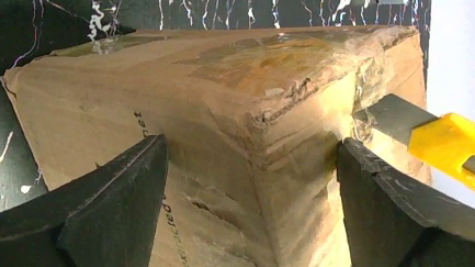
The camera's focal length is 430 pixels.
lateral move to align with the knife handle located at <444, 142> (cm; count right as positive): +6.2
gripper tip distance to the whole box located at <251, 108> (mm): 35
